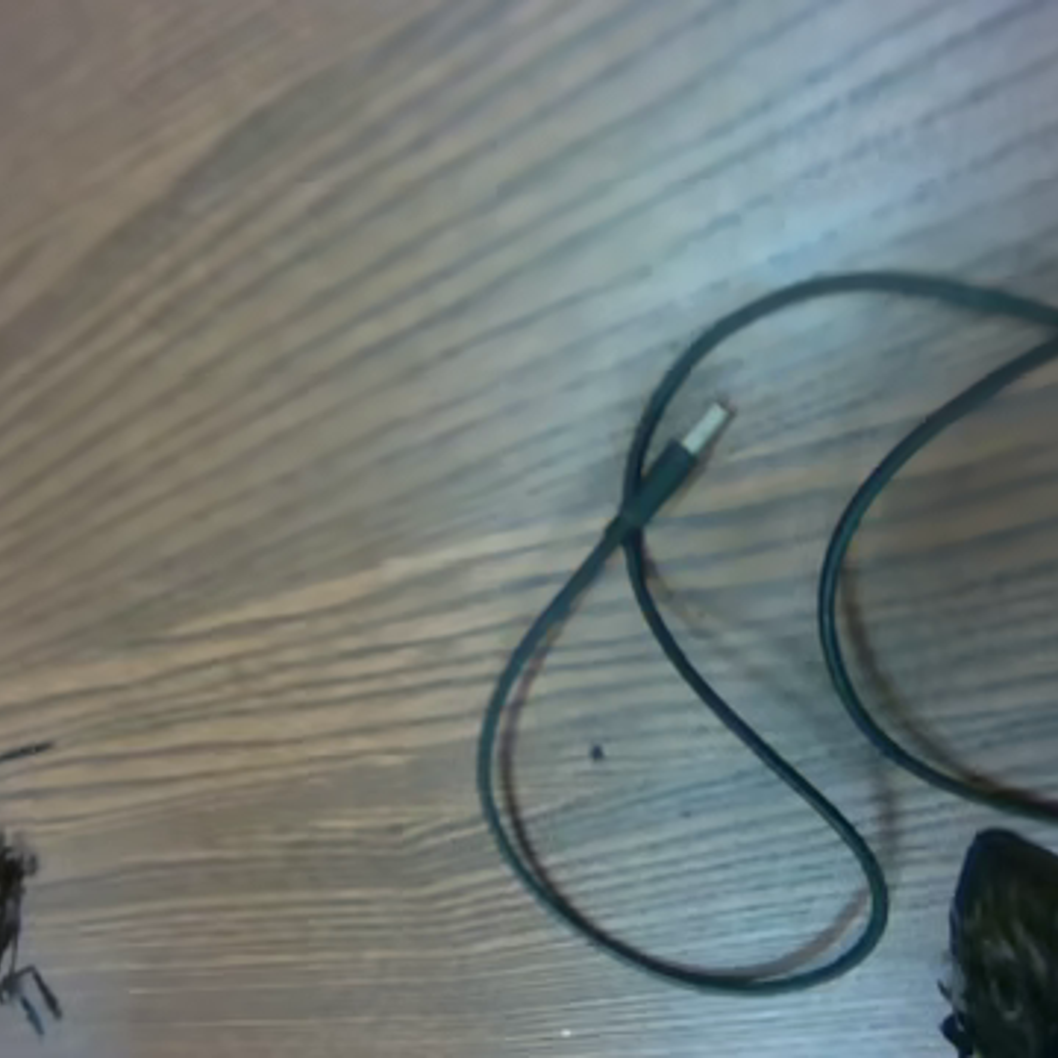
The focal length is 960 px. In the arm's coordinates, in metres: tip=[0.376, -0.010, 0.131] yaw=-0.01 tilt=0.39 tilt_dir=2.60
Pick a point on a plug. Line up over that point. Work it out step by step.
Plug: at (697, 442)
Going straight down, the gripper lands at: (702, 544)
Gap right in the picture ≈ 0.000 m
Gap up in the picture ≈ 0.026 m
Picture right, in the arm's axes = (cos(yaw), sin(yaw)) = (cos(-0.01), sin(-0.01)) = (1.000, -0.010)
Picture up, in the arm's axes = (-sin(yaw), cos(yaw)) = (0.010, 1.000)
Move = gap right × picture right + gap up × picture up = 0.000 × (1.000, -0.010) + 0.026 × (0.010, 1.000) = (0.000, 0.026) m
Goal = tip + move = (0.376, -0.010) + (0.000, 0.026) = (0.376, 0.016) m
Distance to move = √(0.000² + 0.026²) = 0.026 m
Already lined up (within 0.02 m)? 0.026 ≥ 0.02, so no
